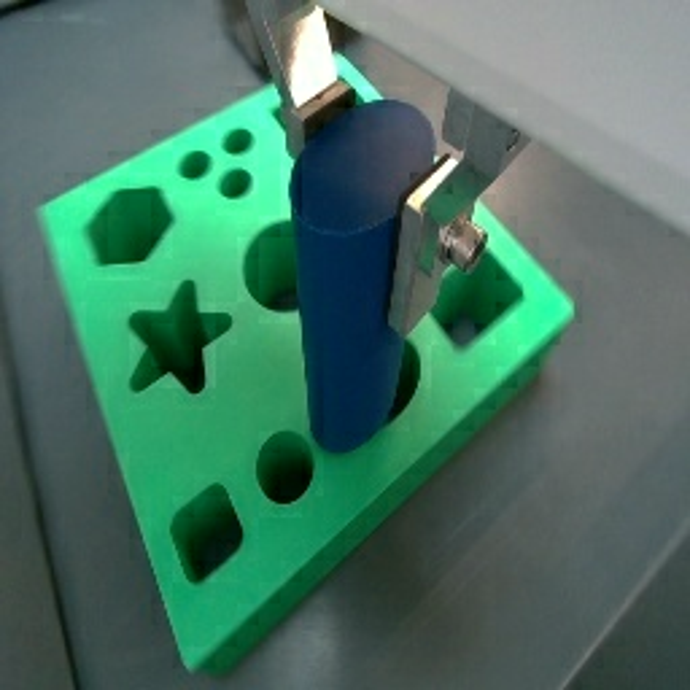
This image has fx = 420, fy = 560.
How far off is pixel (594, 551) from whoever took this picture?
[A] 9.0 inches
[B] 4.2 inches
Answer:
A
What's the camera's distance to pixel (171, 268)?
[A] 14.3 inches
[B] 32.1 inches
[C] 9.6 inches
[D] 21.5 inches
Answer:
C
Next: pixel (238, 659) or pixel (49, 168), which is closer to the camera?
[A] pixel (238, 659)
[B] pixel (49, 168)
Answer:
A
